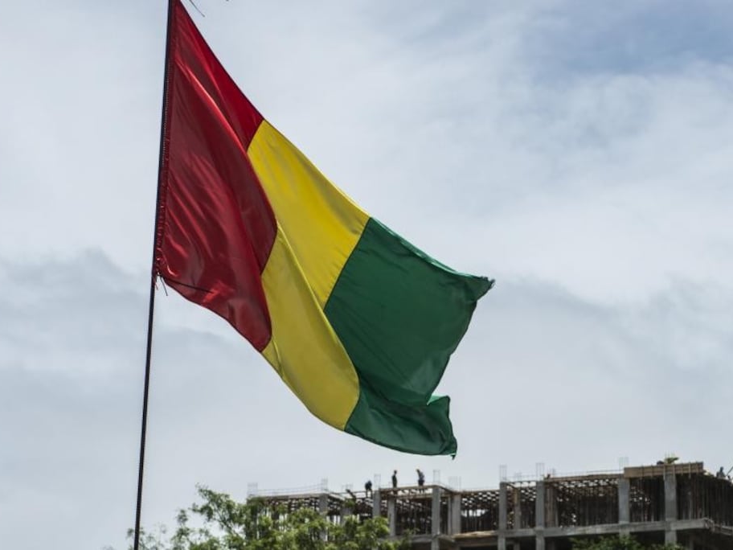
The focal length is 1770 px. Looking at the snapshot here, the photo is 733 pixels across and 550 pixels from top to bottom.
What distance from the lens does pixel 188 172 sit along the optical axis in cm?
1954

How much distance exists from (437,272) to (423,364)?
45.1 inches

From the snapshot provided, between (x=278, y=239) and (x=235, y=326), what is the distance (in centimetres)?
143

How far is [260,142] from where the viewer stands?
20871 mm

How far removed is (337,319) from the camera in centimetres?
2123

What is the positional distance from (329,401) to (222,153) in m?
3.09

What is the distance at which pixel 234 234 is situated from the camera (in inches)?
783

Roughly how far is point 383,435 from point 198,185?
3718 mm

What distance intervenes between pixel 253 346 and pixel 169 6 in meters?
3.92

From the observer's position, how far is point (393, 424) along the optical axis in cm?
2104

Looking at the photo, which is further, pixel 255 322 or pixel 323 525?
pixel 323 525

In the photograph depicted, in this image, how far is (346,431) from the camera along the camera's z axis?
20.4 metres

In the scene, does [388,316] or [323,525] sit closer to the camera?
[388,316]

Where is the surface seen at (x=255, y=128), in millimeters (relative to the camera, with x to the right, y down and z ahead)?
(-1304, -1718, 20779)

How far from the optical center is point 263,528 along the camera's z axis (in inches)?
2168

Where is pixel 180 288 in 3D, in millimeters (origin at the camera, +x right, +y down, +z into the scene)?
(-1994, 142, 19026)

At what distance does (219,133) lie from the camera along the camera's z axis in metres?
19.9

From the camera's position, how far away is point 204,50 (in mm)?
19913

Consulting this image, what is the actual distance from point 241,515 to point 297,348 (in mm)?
35673

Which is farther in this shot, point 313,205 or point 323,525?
point 323,525

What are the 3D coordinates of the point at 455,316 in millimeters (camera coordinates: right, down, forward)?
(1078, 502, 21483)
